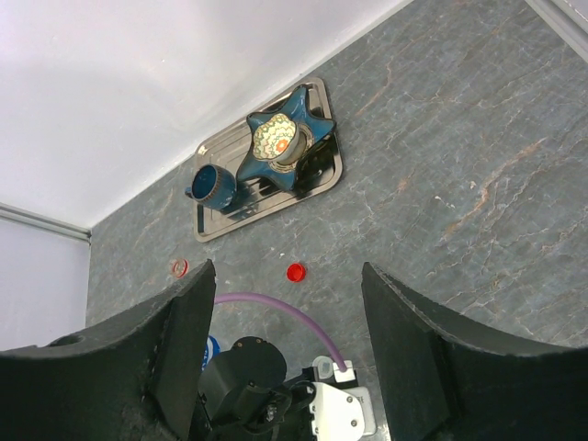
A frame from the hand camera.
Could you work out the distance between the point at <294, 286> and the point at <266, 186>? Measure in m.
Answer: About 0.210 metres
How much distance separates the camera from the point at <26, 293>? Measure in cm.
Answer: About 88.1 centimetres
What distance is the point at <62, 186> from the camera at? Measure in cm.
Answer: About 90.2 centimetres
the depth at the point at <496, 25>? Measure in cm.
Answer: About 53.9 centimetres
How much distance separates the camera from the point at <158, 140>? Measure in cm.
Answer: About 84.2 centimetres
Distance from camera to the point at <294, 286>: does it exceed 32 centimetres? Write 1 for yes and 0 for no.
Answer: 1
